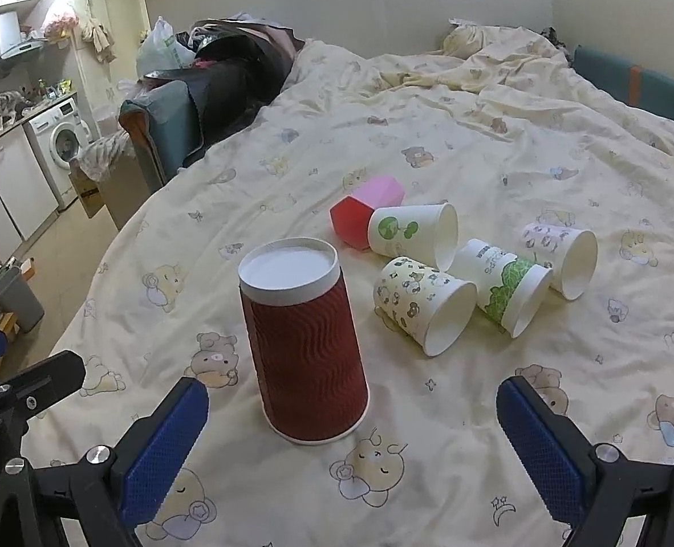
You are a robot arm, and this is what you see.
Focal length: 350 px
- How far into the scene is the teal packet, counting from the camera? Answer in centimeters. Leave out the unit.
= no teal packet in this image
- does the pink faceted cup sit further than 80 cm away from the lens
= no
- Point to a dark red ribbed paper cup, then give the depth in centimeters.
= (305, 352), 19.4 cm
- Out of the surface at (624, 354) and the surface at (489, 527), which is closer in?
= surface at (489, 527)
